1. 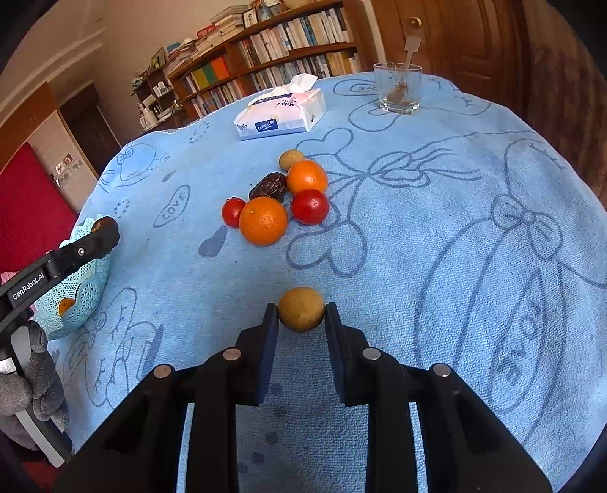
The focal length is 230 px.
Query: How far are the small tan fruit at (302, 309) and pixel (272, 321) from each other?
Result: 17 mm
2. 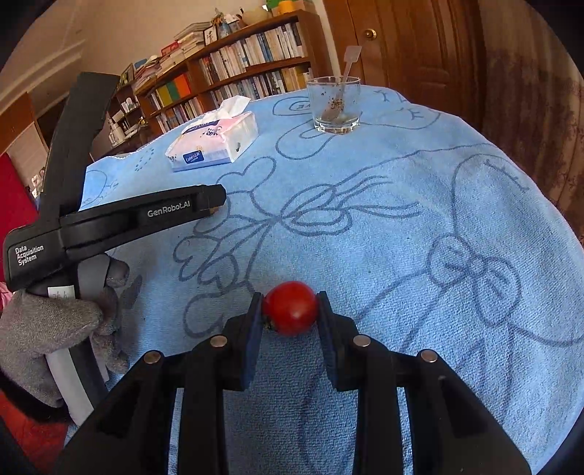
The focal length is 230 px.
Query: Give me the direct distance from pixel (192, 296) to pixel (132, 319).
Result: 70 mm
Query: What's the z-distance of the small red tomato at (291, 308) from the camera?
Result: 104 mm
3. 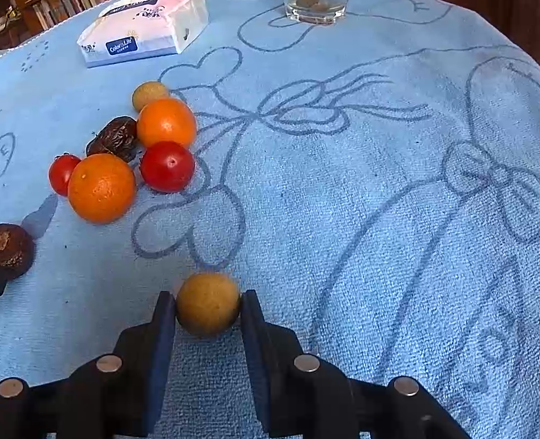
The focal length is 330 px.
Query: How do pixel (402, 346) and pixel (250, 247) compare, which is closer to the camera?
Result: pixel (402, 346)
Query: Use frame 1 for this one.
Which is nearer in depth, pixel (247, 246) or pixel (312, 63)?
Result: pixel (247, 246)
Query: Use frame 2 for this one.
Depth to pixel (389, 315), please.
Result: 113 mm
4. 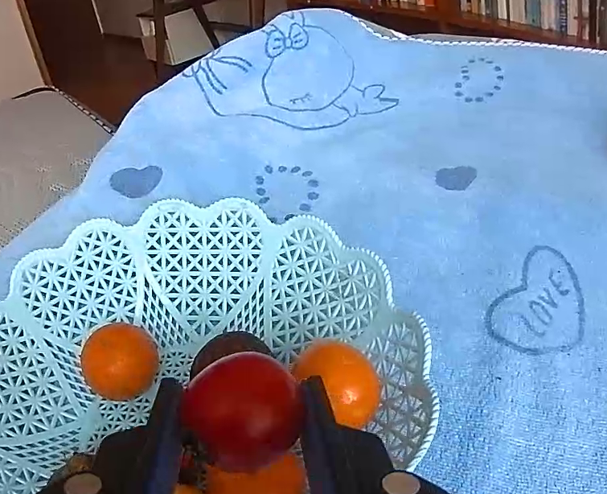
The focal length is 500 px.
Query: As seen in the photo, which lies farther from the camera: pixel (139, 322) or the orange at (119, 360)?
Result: pixel (139, 322)
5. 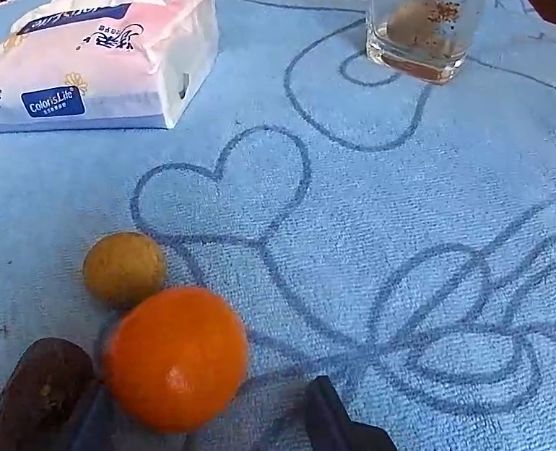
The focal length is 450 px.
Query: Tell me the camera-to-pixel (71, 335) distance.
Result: 137 mm
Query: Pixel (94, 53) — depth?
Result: 186 mm
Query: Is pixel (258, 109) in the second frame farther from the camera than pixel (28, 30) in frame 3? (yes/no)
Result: no
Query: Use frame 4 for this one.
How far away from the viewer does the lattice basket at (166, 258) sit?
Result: 265 mm
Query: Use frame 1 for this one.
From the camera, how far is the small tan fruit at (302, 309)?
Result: 112 mm
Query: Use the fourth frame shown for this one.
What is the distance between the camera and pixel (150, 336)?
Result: 232 mm
